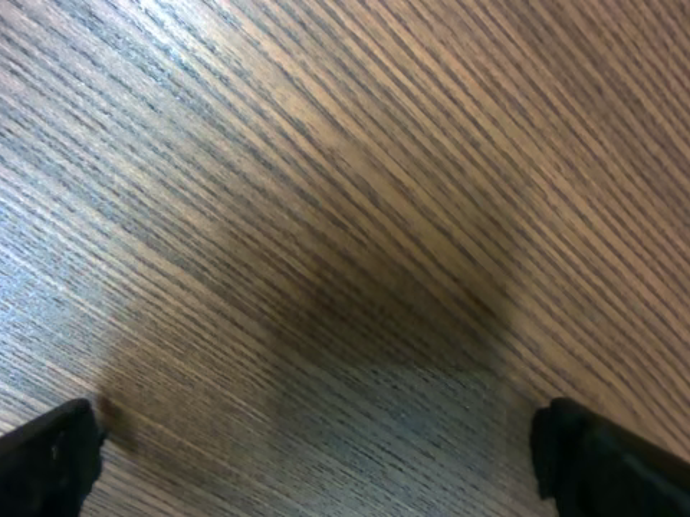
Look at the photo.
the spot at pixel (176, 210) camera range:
9 centimeters
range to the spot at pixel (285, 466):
11 centimeters
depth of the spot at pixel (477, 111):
10 centimeters
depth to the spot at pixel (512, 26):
10 centimeters
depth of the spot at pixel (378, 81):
9 centimeters
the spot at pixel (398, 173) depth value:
10 centimeters
